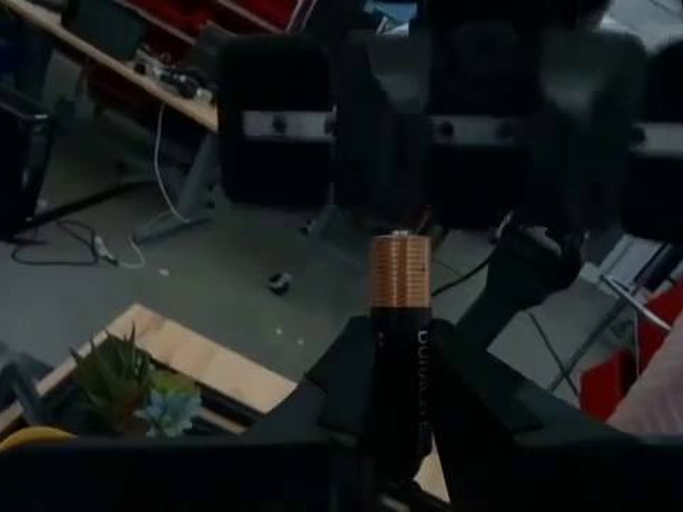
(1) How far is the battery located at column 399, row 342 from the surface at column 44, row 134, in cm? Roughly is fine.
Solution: 229 centimetres
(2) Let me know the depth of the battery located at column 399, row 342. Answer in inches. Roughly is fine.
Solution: I'd say 4 inches.
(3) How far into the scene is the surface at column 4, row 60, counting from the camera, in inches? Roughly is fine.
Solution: Around 97 inches.
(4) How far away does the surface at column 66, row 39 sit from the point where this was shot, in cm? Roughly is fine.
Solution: The surface at column 66, row 39 sits about 228 centimetres away.
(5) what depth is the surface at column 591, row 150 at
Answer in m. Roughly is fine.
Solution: Depth: 0.14 metres.
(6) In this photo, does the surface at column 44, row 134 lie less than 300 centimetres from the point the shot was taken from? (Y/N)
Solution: Y.
